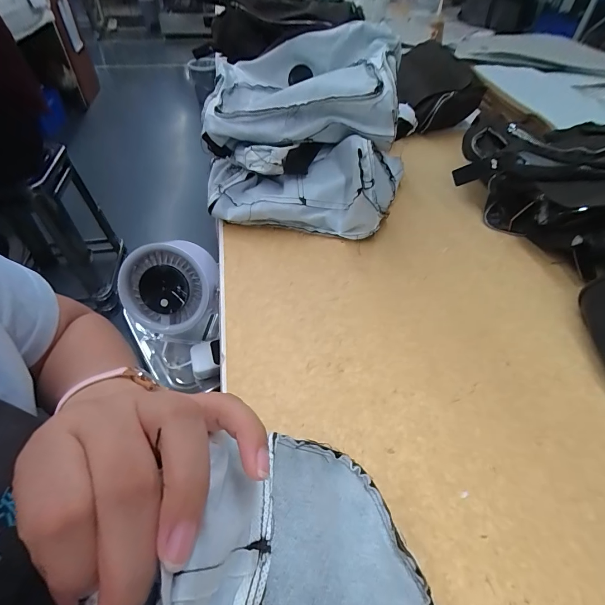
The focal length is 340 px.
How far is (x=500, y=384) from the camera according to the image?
339 mm

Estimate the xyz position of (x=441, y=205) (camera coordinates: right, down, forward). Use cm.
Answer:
(23.6, -16.5, 58.4)

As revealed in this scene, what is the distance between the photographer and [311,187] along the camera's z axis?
0.47 m

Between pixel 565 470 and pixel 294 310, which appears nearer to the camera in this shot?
pixel 565 470

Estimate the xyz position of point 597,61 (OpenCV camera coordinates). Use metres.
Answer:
(1.085, -0.888, 1.262)

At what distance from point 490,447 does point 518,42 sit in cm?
152.7

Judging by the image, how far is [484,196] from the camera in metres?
0.56

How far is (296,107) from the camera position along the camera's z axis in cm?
45.4

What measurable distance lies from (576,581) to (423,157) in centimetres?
67.4

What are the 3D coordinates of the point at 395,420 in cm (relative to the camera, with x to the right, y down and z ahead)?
(8.4, 10.7, 31.0)

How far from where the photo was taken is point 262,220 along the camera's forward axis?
478 mm

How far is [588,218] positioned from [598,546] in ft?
1.13

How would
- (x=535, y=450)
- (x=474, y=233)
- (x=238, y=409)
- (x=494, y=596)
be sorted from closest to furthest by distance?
(x=238, y=409)
(x=494, y=596)
(x=535, y=450)
(x=474, y=233)

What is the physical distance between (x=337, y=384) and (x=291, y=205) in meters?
0.25

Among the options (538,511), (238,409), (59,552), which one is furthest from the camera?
(538,511)

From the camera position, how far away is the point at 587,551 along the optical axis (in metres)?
0.25

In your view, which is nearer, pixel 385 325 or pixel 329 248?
pixel 385 325

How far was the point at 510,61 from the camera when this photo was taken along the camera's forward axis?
39.49 inches

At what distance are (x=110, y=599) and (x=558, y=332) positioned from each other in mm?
450

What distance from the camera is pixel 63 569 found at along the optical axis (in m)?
0.10

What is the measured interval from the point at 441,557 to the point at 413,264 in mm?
335

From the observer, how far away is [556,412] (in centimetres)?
32.3

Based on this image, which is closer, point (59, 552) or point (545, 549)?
point (59, 552)
